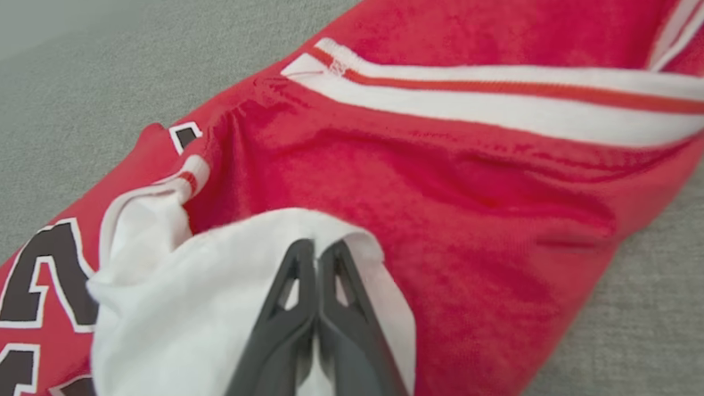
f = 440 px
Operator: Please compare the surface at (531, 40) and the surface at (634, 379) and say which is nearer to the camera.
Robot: the surface at (634, 379)
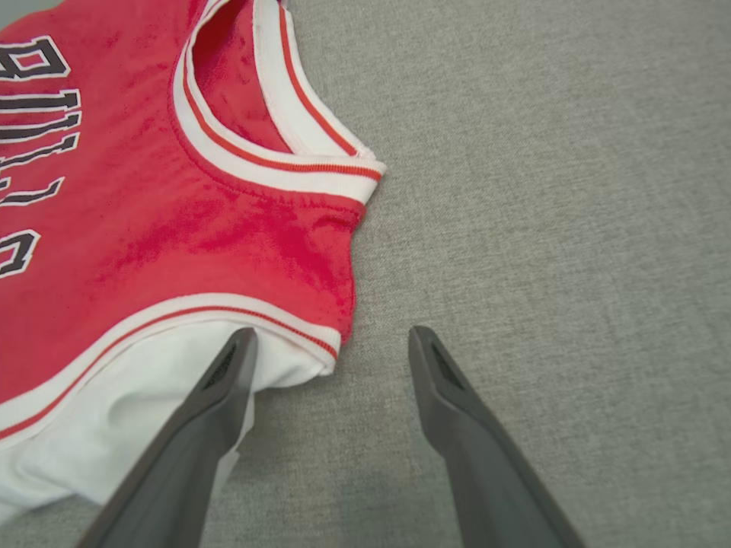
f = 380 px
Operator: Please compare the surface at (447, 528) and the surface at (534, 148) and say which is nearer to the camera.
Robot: the surface at (447, 528)
